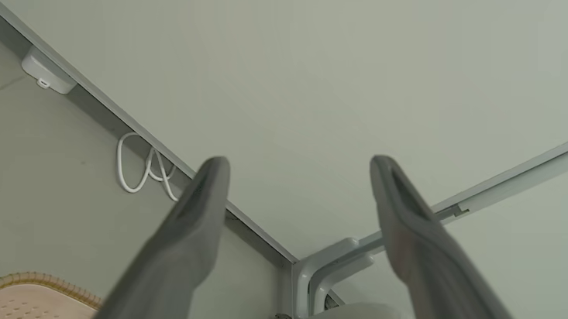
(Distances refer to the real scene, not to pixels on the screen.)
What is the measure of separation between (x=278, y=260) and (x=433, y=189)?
480 millimetres

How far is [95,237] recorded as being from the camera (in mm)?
685

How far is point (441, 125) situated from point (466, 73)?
11.4 cm

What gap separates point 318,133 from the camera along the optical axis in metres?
0.772

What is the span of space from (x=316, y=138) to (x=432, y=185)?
29.1cm

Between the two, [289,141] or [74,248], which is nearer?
[74,248]

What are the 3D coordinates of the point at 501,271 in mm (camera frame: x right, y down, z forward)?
(589, 304, 995)

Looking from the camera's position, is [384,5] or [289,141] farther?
[289,141]

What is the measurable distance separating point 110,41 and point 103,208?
0.303 metres

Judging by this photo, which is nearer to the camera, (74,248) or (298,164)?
(74,248)

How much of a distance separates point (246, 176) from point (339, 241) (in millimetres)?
302

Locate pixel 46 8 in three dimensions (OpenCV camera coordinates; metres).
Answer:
(-0.404, -0.257, 0.653)

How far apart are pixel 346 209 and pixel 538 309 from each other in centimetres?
72.5

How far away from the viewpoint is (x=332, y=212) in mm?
905

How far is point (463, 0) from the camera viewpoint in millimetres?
596

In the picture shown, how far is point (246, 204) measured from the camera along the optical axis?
0.901 meters

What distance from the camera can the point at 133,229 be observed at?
755mm

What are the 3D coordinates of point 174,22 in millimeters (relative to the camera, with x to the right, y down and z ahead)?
(-186, -236, 652)

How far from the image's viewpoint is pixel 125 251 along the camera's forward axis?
0.718 meters

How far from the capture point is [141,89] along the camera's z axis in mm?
735

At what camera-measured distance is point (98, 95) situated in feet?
2.446
